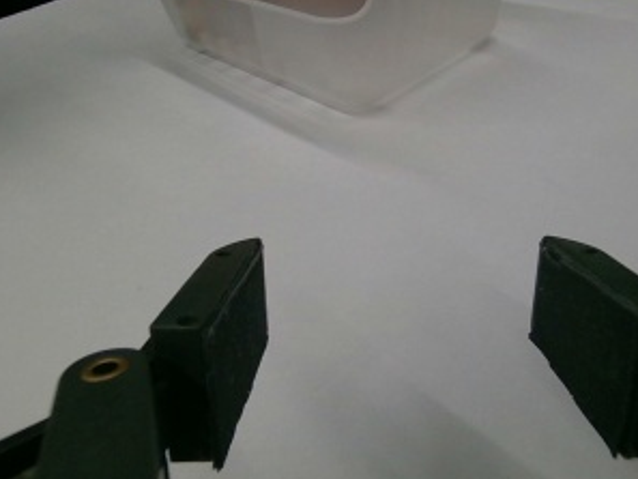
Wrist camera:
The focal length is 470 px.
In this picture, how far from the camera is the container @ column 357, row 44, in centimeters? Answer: 21.8cm
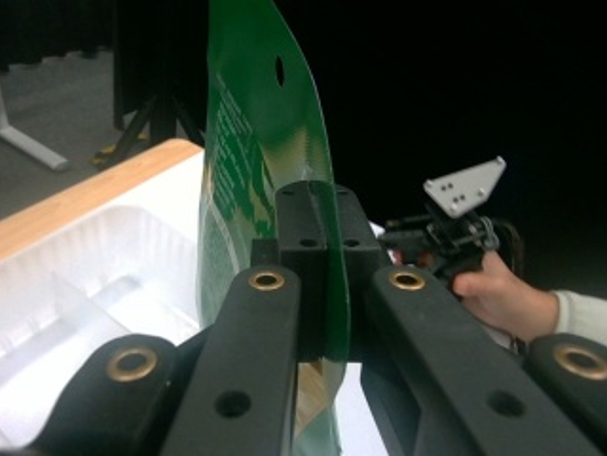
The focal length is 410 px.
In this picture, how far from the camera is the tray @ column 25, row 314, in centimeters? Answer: 34.0cm
